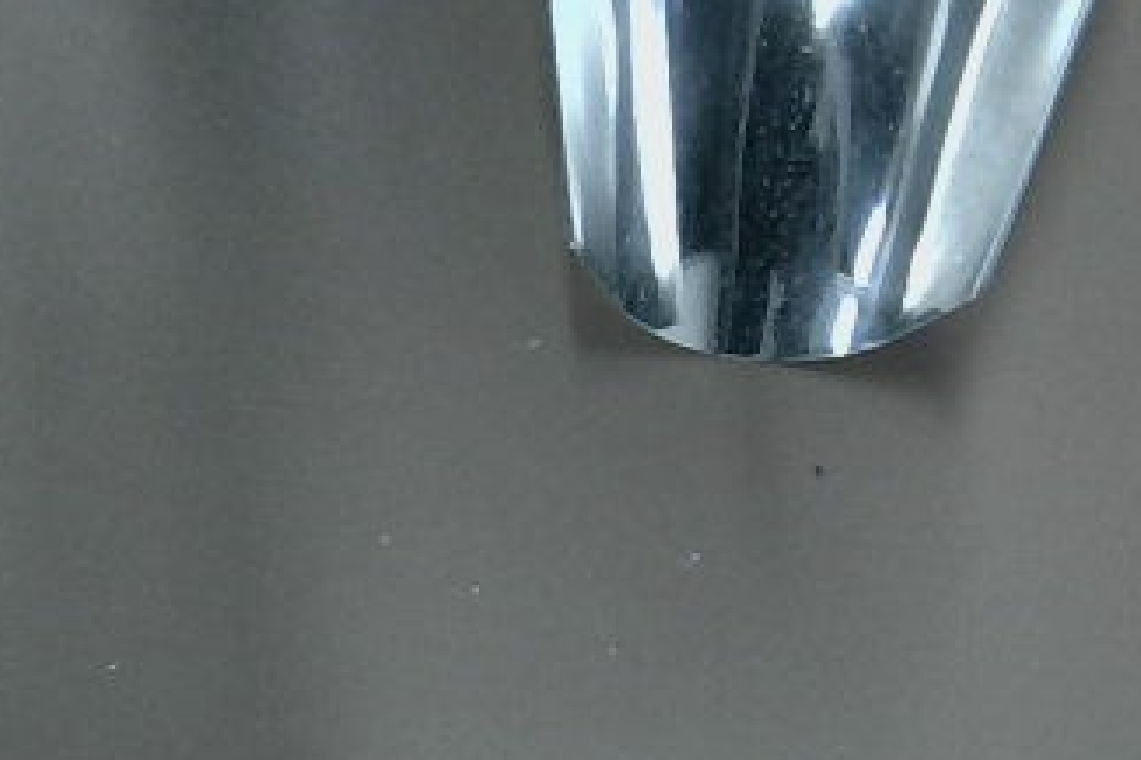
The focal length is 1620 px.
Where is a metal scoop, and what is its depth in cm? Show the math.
Location: (848, 50)
Edge pixels: (554, 64), (1072, 64)
Apparent size = 1072 - 554 = 518 px
Physical size ≈ 8.3 cm
Distance = focal length × physical size / apparent size = 1620 × 8.3 / 518 = 26.0 cm
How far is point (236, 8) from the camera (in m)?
0.287
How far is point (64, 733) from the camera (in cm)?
29.6
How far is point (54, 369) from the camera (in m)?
0.292
